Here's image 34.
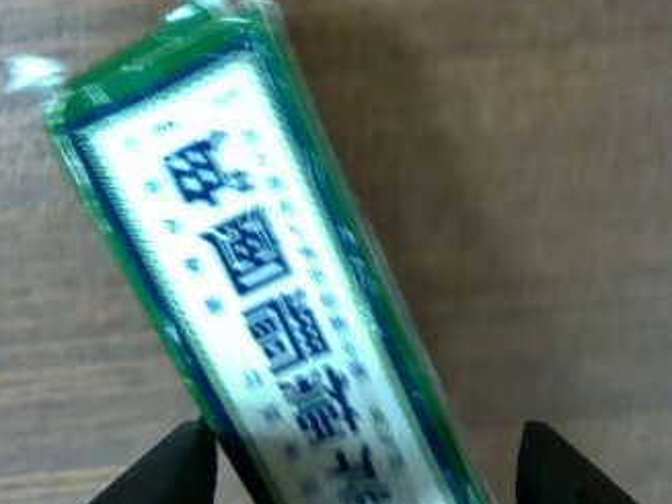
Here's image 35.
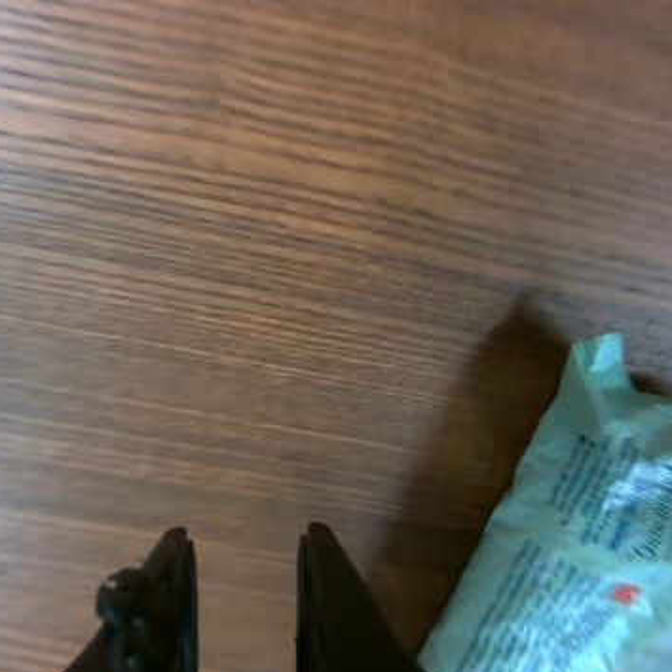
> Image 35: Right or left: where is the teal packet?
right
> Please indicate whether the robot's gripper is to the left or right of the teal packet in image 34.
right
